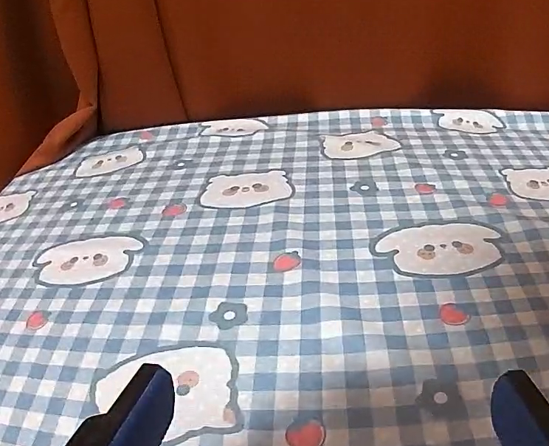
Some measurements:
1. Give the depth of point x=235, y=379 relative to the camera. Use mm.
283 millimetres.
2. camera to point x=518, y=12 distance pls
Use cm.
52.5 centimetres.
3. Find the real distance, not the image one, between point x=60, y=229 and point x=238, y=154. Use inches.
9.3 inches.
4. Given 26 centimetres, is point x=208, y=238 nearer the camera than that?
No.
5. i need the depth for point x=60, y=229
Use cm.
46.5 centimetres.
